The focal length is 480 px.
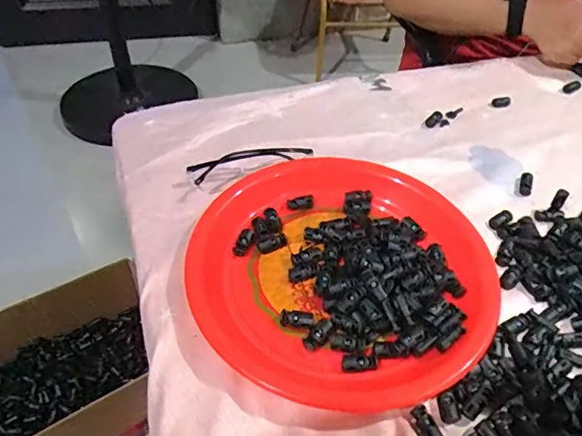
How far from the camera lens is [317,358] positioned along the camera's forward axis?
37.5 cm

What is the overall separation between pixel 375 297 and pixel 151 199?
0.25 m

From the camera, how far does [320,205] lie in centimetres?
48.3

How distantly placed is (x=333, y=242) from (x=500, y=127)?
0.997 ft

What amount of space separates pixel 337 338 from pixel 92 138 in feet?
4.09

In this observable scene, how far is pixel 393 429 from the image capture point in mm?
336

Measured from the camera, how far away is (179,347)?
377mm

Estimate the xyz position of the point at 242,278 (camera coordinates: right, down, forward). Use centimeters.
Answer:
(-4.3, 5.3, 42.2)

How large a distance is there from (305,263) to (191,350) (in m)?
0.12

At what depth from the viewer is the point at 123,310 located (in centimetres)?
86.8

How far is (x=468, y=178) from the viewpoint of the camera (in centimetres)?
52.7

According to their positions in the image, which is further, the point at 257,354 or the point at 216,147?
the point at 216,147

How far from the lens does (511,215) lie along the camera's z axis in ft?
1.58

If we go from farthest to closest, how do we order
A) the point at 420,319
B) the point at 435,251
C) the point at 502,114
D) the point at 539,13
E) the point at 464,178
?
the point at 539,13 → the point at 502,114 → the point at 464,178 → the point at 435,251 → the point at 420,319

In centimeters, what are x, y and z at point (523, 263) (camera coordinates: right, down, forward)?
(21.2, 4.1, 43.8)

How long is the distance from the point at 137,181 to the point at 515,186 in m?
0.40

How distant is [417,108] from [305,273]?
1.000 ft

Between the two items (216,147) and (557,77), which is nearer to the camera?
(216,147)

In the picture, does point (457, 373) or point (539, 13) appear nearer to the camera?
point (457, 373)

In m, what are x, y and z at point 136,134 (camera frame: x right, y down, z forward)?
(-0.179, -0.097, 0.556)

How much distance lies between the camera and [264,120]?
1.970ft

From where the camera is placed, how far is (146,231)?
1.524ft

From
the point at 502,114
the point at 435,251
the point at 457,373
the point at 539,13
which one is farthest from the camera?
the point at 539,13
